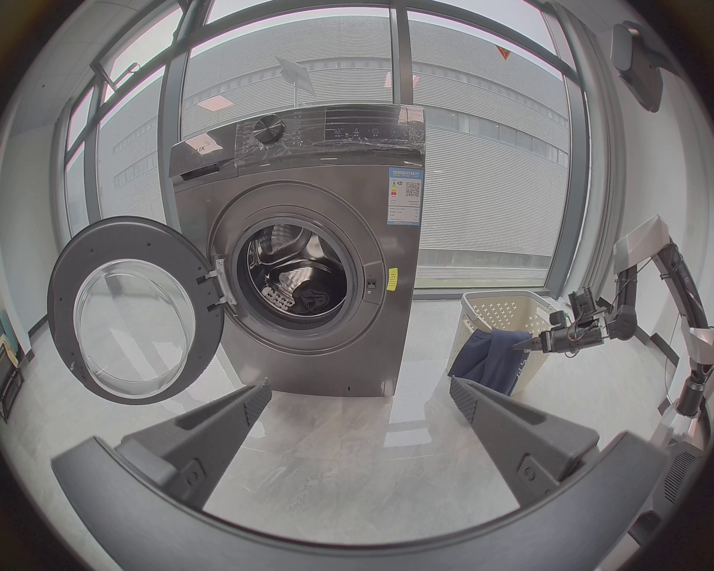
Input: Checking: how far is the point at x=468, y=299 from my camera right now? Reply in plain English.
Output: That's 0.63 m.
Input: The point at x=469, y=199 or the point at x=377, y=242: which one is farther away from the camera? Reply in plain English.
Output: The point at x=469, y=199.
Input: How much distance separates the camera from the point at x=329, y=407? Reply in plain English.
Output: 0.61 m, roughly.
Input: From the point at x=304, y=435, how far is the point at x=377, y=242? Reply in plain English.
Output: approx 0.62 m
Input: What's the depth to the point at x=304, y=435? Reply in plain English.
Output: Somewhere near 0.51 m.
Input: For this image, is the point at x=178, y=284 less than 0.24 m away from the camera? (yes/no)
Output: no
